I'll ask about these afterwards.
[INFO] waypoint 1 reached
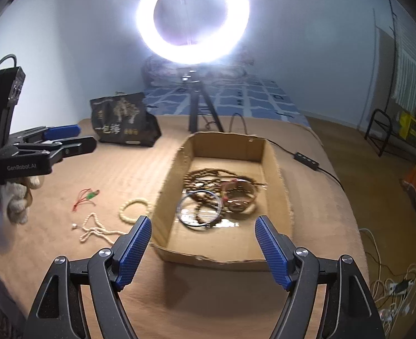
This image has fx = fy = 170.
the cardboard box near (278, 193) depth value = 24.8 cm.
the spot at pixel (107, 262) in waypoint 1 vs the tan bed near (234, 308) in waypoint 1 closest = The spot at pixel (107, 262) in waypoint 1.
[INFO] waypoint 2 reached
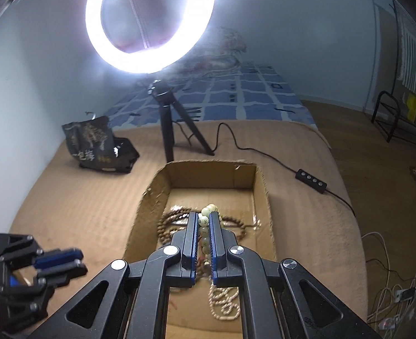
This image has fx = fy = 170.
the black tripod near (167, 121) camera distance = 30.5 cm.
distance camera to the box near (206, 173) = 29.7 cm.
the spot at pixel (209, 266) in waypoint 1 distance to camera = 19.4 cm.
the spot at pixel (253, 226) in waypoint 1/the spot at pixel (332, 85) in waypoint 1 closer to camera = The spot at pixel (253, 226) in waypoint 1.
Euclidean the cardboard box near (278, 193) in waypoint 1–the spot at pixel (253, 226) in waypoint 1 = 6.5 cm.
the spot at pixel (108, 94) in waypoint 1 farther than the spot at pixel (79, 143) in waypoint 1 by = 63.4 cm.
